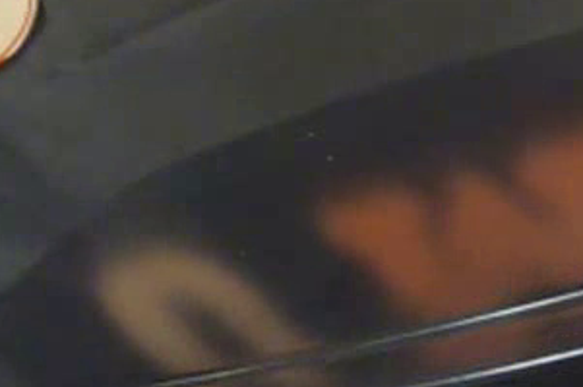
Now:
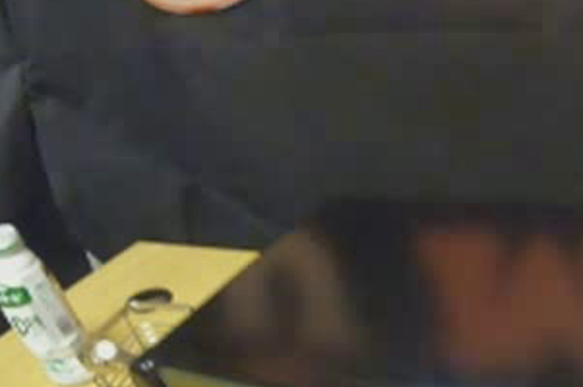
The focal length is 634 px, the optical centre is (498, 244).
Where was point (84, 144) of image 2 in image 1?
out of view
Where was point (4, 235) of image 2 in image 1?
out of view
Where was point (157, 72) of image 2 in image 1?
out of view
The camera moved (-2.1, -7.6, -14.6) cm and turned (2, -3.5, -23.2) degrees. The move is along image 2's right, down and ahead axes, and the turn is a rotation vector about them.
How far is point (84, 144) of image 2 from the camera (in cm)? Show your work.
Same point in image 1: out of view, so can't triangulate
Estimated depth ≈ 92.8 cm
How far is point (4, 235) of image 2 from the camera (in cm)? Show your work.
Same point in image 1: out of view, so can't triangulate
Estimated depth ≈ 52.5 cm
